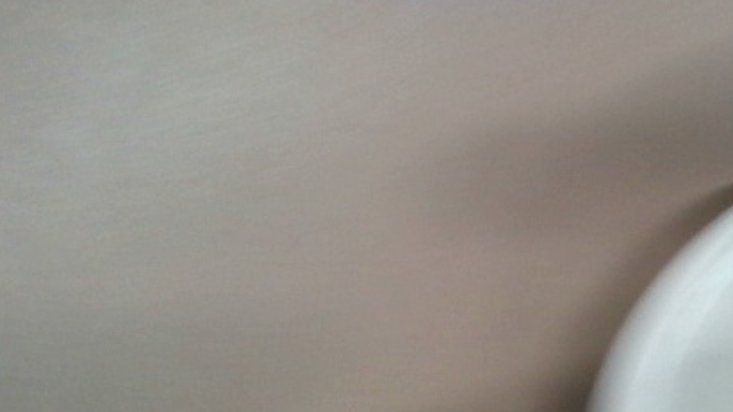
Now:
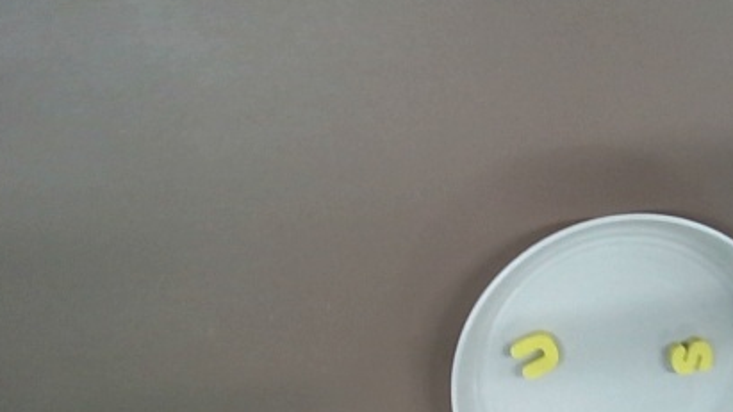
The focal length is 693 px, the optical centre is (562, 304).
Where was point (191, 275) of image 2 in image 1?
[116, 383]
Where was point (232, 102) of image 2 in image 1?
[123, 56]
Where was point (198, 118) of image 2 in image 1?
[69, 98]
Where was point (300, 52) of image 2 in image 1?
out of view
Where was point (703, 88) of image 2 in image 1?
out of view
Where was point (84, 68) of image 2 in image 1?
out of view
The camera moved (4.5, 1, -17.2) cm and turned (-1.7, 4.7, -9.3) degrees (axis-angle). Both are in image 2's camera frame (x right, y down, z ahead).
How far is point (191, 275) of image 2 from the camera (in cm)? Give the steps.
In image 1: (116, 383)
Lens distortion: small
With the camera's turn undone = (116, 383) rotated by (1.7, -4.7, 9.3) degrees = (26, 284)
Shift in x = 26 - 191 = -165 px
Pixels from centre = 26 - 562 = -536 px
Depth = (focal length * move right - pixels from centre * move ahead) / shift = (693 * 4.5 - (-536) * (-17.2)) / (-165) = (3118.5 - 9219.2) / (-165) = -6100.7 / (-165) = 37.0 cm
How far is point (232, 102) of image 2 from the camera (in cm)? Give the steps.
In image 1: (123, 56)
Lens distortion: small
With the camera's turn undone = (123, 56) rotated by (1.7, -4.7, 9.3) degrees = (85, -60)
Shift in y = -60 - 102 = -162 px
Pixels from centre = -60 - 304 = -364 px
Depth = (focal length * move down - pixels from centre * move ahead) / shift = (693 * 1 - (-364) * (-17.2)) / (-162) = (693 - 6260.8) / (-162) = -5567.8 / (-162) = 34.4 cm
